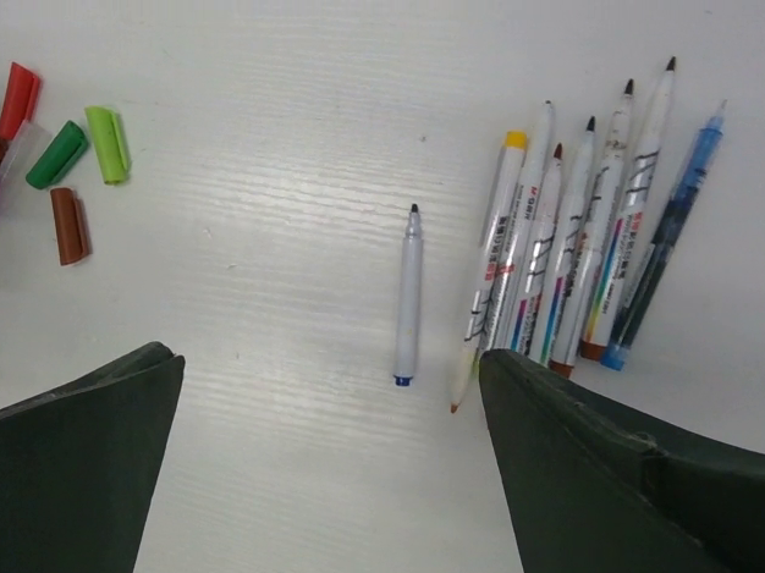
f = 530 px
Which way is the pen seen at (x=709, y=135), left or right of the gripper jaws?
right

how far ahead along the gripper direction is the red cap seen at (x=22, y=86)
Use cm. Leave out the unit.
18.8

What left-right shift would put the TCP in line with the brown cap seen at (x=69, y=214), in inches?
left by 5.6

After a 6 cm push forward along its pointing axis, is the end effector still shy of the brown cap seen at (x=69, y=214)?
yes

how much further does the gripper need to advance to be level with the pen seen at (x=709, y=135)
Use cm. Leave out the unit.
11.1

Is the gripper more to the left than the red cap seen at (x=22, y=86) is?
no

